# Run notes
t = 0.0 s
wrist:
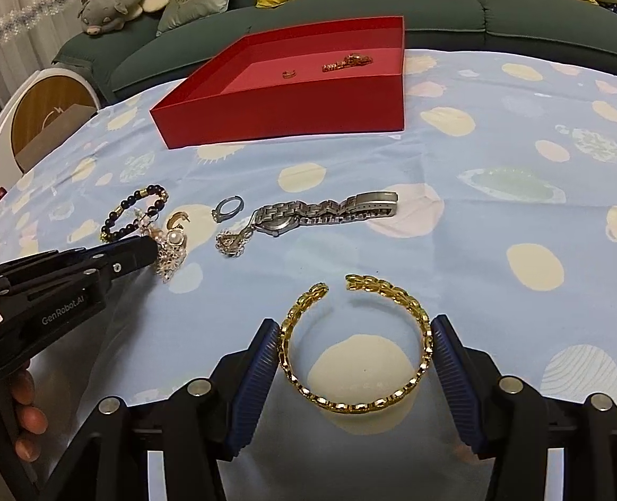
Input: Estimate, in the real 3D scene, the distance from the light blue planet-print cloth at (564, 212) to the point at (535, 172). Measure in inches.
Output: 1.6
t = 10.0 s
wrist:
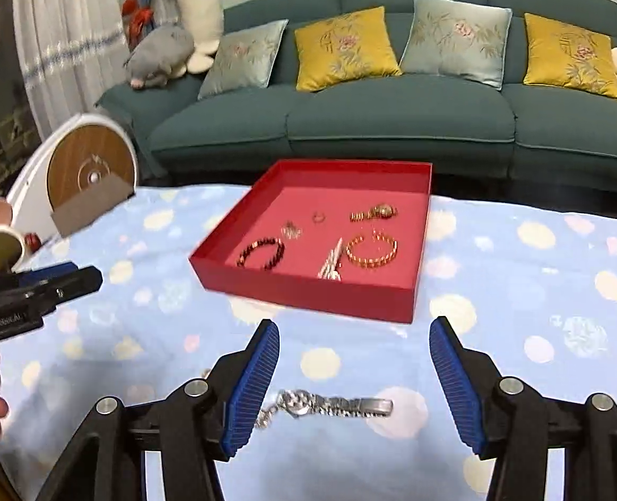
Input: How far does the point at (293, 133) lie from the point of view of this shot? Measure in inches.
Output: 39.7
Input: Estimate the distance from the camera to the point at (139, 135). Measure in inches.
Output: 50.9
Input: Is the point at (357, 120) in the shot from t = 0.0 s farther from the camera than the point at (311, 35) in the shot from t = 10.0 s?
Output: no
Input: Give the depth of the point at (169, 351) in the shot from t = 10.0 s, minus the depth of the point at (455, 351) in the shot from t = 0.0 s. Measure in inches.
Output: 8.9
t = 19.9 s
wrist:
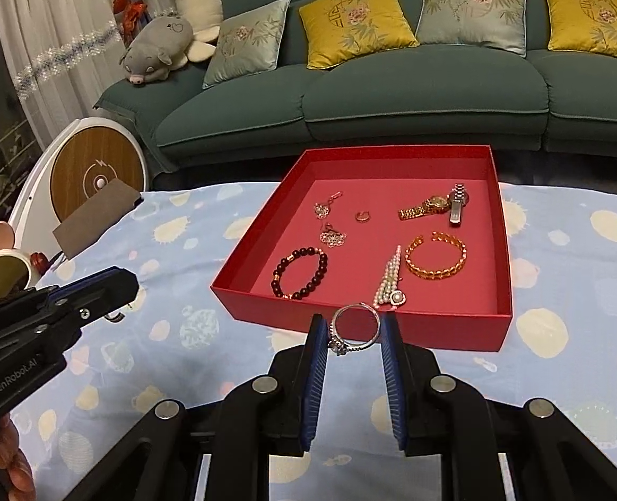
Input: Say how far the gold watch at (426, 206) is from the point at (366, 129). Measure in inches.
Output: 23.6
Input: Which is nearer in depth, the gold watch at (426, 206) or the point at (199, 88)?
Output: gold watch at (426, 206)
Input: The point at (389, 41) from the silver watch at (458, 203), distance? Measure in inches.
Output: 38.2
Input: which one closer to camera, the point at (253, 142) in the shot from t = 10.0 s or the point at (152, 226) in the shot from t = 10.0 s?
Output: point at (152, 226) in the shot from t = 10.0 s
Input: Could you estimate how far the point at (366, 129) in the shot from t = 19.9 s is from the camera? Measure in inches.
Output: 33.9
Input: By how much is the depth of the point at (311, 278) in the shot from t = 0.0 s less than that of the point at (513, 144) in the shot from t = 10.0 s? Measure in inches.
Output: 22.8
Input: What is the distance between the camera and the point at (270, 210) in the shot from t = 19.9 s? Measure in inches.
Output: 14.1
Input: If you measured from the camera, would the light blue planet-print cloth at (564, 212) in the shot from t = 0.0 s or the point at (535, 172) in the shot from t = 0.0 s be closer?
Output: light blue planet-print cloth at (564, 212) in the shot from t = 0.0 s
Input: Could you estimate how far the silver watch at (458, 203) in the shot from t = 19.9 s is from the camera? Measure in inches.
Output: 12.5
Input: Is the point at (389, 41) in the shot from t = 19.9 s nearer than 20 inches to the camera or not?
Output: no
